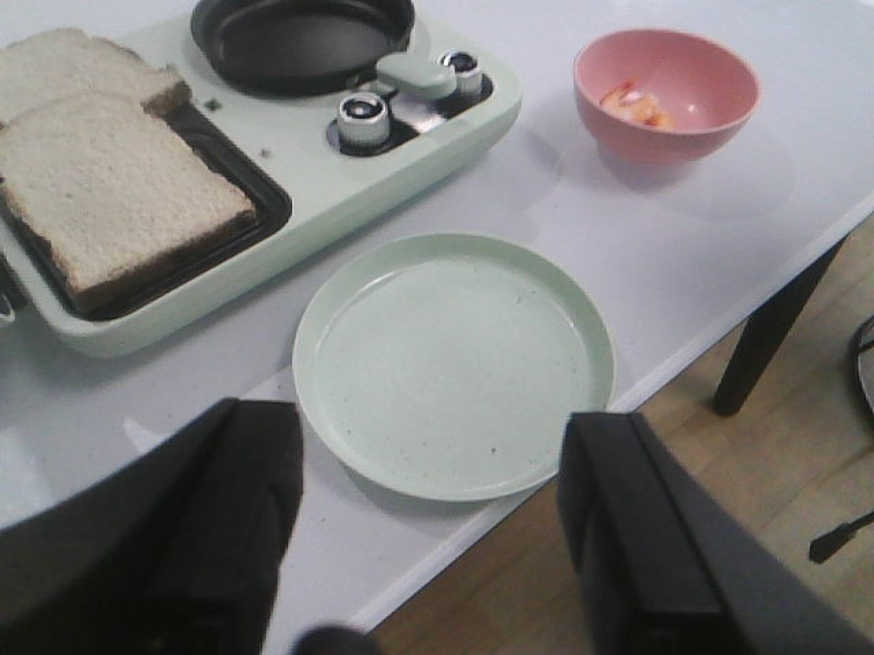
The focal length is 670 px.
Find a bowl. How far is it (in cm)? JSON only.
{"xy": [697, 81], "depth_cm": 53.5}
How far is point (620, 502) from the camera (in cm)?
8.9
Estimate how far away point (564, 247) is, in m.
0.467
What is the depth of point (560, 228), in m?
0.478
